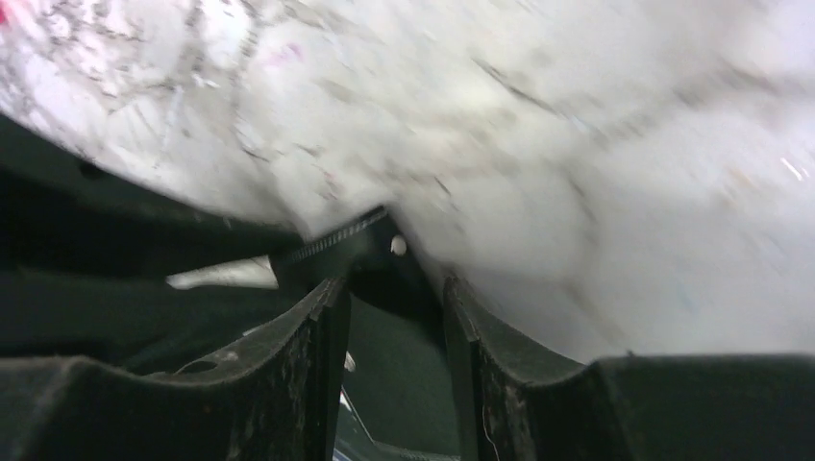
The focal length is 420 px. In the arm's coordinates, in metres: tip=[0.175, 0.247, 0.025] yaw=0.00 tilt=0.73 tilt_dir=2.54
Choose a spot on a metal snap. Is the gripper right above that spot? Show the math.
Metal snap: at (399, 246)
Going straight down, the gripper lands at: (399, 282)
Error right in the image: about -0.003 m
Error up in the image: about 0.011 m
Image right, in the arm's axes = (cos(yaw), sin(yaw)) = (cos(0.00), sin(0.00)) = (1.000, 0.000)
Image up, in the arm's axes = (-sin(yaw), cos(yaw)) = (0.000, 1.000)
Move = error right * image right + error up * image up = -0.003 * (1.000, 0.000) + 0.011 * (0.000, 1.000) = (-0.003, 0.011) m
New position = tip + move = (0.175, 0.247) + (-0.003, 0.011) = (0.172, 0.258) m
Distance to move = sqrt((-0.003)^2 + 0.011^2) = 0.011 m
Lined up (within 0.02 m)? 0.011 < 0.02, so yes
